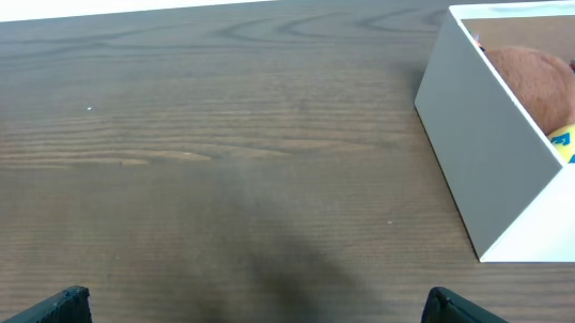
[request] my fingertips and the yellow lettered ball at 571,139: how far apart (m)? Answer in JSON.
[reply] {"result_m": 0.237}
